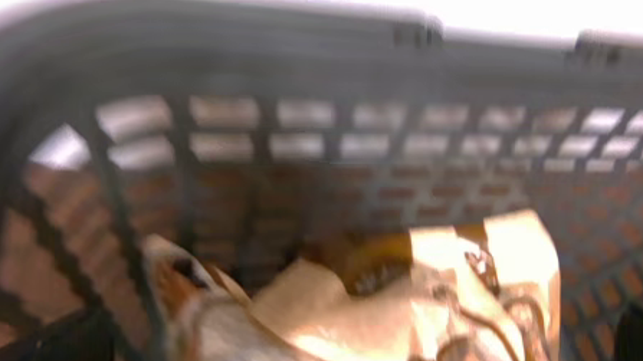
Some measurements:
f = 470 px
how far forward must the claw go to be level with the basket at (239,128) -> Estimated 4.9 inches.
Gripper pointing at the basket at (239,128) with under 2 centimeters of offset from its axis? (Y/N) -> N
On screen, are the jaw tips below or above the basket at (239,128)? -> In the picture, the jaw tips are below the basket at (239,128).
